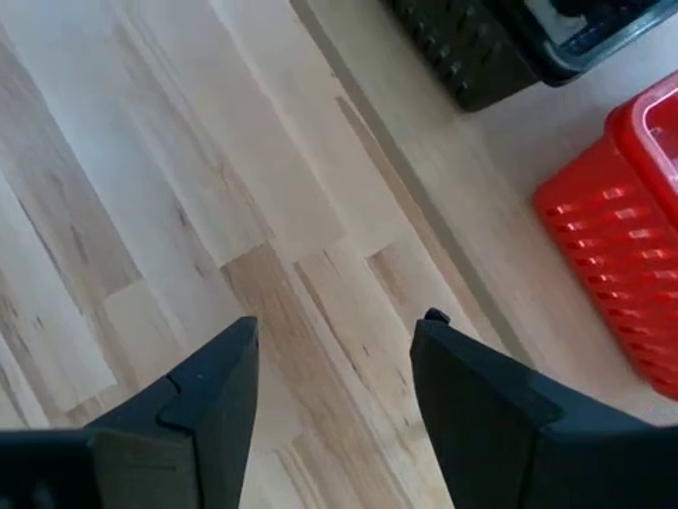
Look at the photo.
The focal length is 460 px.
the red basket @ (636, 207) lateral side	Right.
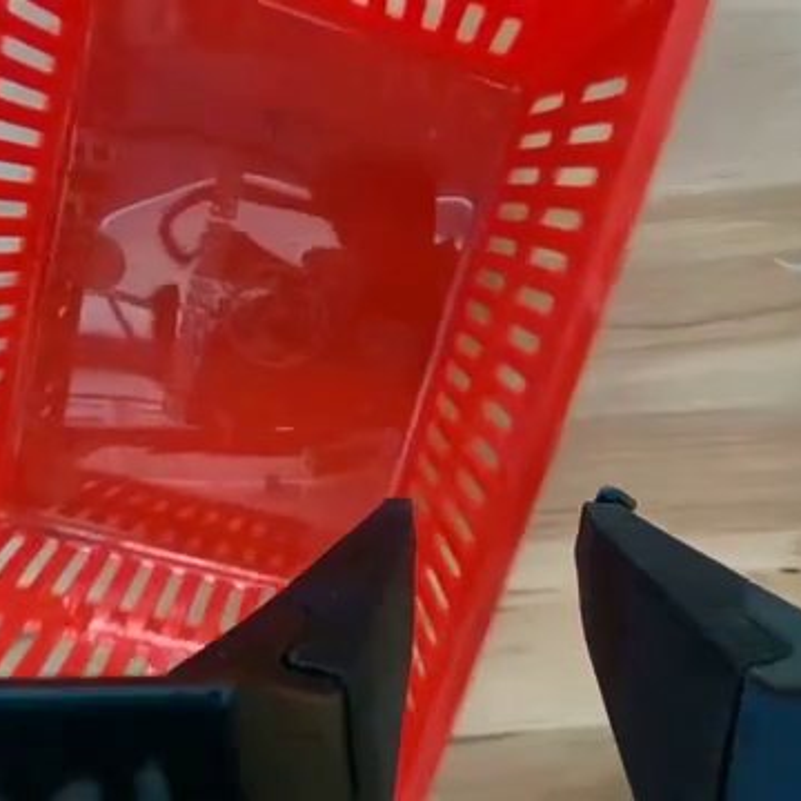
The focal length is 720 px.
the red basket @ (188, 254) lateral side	Left.
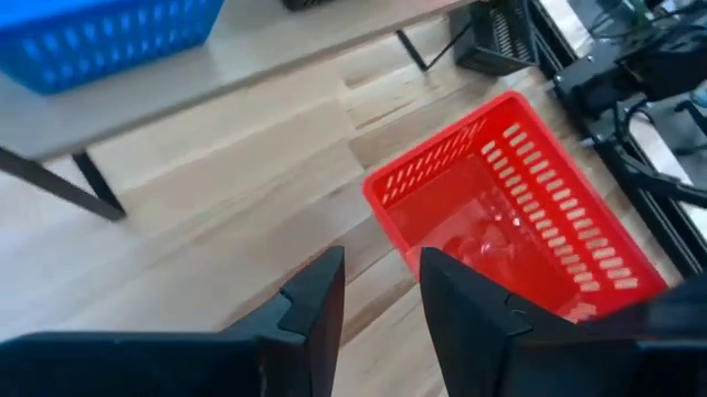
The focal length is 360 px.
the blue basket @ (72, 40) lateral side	Left.
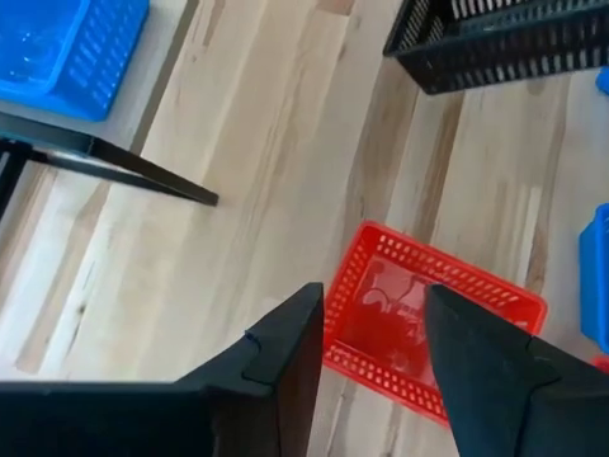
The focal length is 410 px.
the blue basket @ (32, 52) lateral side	Left.
